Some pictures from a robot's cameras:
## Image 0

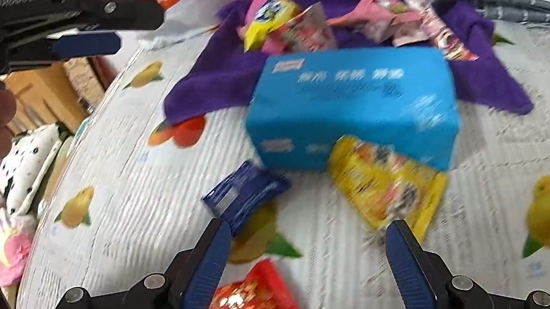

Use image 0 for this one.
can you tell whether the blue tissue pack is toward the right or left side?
right
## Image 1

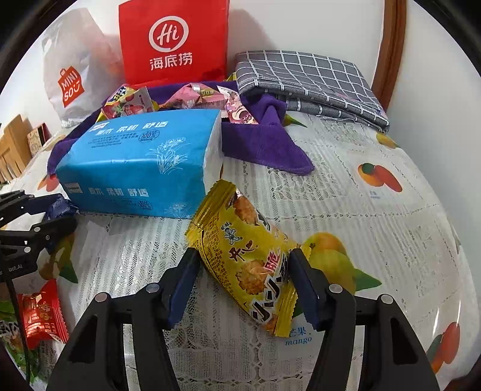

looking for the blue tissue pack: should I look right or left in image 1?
left
